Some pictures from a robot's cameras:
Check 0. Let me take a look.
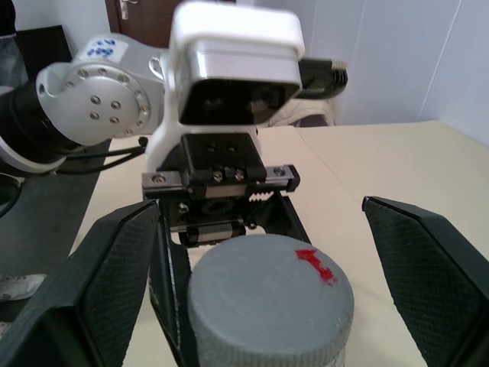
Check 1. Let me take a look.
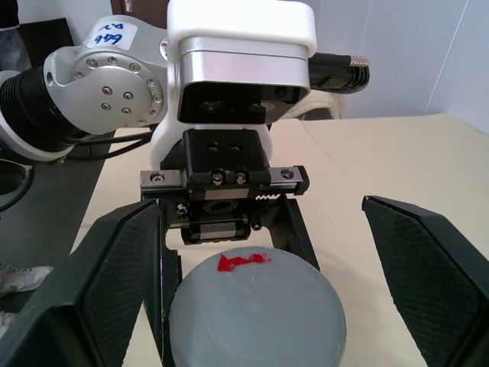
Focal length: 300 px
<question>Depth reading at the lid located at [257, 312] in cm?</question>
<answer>8.6 cm</answer>
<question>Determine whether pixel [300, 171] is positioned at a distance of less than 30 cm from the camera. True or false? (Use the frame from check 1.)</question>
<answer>True</answer>
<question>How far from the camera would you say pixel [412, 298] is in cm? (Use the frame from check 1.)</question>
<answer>7.6 cm</answer>
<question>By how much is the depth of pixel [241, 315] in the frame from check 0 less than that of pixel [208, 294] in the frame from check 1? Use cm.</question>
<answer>2.0 cm</answer>
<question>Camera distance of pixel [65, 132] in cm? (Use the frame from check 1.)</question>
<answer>21.6 cm</answer>
